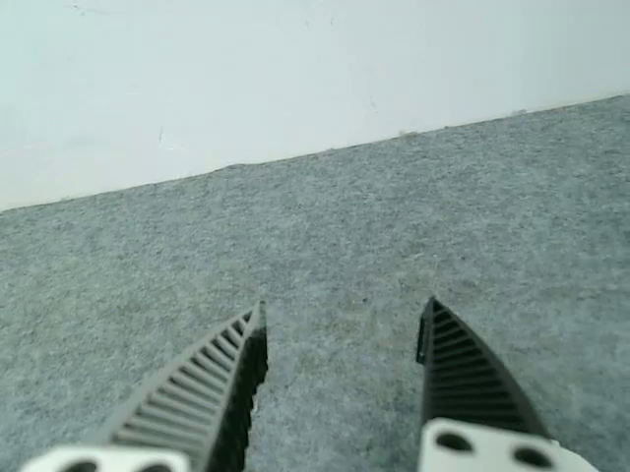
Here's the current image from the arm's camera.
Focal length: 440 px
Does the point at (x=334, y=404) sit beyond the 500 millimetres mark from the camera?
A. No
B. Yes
A.
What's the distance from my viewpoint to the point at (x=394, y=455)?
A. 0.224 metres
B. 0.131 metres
A.
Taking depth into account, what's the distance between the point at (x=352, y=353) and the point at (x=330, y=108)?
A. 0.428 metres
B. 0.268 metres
B.
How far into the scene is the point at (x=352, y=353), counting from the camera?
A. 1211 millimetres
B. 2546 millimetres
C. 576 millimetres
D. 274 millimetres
D.
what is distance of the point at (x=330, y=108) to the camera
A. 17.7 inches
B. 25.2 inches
A.
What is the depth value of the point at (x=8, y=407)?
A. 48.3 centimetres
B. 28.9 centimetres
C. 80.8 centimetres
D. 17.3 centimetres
B.
